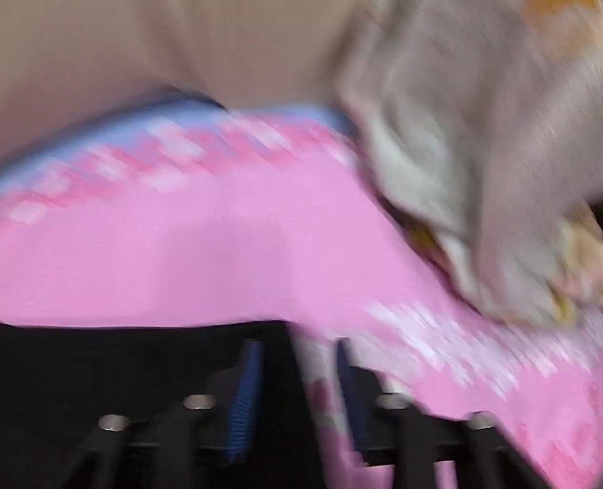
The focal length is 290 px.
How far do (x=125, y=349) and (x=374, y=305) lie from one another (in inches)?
6.05

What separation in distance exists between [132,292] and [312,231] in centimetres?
13.7

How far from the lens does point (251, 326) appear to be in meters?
0.159

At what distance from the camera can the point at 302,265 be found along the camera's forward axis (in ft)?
0.650

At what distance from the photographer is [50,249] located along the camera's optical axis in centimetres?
19.9

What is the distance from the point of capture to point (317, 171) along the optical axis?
0.275 m

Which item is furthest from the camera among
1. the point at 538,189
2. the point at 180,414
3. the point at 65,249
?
the point at 65,249

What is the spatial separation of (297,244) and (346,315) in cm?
6.5

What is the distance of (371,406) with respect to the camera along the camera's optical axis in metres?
0.074

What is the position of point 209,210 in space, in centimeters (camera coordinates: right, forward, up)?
(-7.5, 23.3, 2.8)

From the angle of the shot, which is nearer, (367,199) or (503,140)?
(503,140)

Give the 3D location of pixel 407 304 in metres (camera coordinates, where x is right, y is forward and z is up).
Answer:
(0.071, 0.185, -0.039)

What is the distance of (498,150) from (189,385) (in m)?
0.252

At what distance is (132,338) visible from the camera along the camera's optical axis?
0.473ft

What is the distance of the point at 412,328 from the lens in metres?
0.172

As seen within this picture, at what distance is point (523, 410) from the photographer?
0.536 feet

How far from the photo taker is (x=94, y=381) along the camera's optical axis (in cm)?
12.1

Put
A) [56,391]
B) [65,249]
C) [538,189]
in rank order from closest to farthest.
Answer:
1. [56,391]
2. [538,189]
3. [65,249]

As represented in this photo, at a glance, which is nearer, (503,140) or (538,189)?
(538,189)

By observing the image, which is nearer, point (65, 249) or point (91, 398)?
point (91, 398)

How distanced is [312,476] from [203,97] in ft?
1.366

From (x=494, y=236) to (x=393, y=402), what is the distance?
0.162 metres

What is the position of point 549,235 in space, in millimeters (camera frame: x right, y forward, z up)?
(182, 160, 12)
